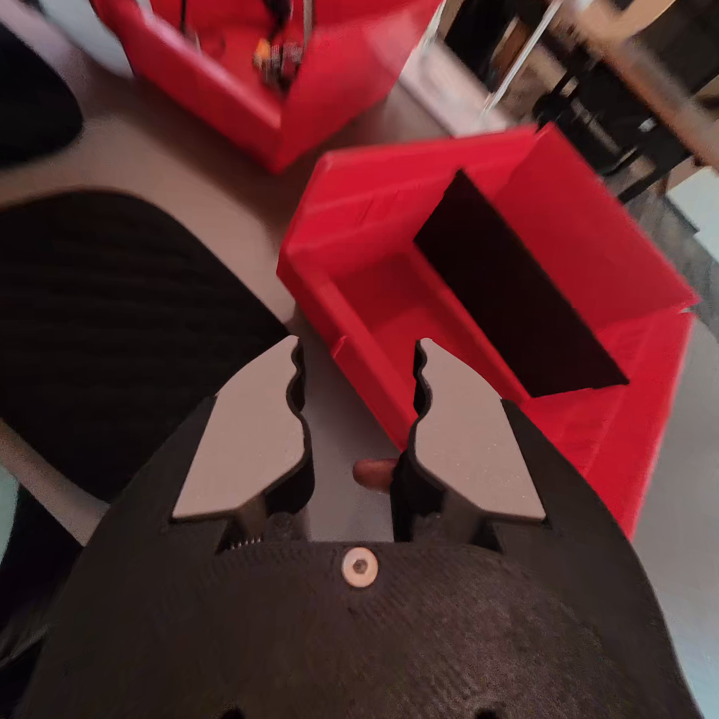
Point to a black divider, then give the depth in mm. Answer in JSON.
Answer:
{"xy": [517, 288], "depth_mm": 234}

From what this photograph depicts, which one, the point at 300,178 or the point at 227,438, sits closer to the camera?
the point at 227,438

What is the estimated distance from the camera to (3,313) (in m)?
0.137

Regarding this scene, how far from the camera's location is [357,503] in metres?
0.187

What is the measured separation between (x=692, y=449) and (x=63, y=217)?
63.4cm

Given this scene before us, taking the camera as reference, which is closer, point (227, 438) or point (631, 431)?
point (227, 438)

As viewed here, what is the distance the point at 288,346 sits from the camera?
0.116 metres

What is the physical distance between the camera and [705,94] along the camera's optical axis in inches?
151.75

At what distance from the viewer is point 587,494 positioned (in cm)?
6.6

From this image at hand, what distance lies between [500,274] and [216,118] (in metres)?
0.248

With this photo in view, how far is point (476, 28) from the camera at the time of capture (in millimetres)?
1561

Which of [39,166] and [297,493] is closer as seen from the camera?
[297,493]

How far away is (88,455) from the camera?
0.132 m

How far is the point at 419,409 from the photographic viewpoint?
105 millimetres

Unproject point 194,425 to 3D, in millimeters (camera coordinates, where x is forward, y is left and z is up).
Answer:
(82, 45, -18)

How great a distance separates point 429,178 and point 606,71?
1.698 meters

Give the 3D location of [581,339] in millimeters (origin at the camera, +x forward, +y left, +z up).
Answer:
(217, -160, 14)

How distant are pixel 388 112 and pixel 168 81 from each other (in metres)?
0.257
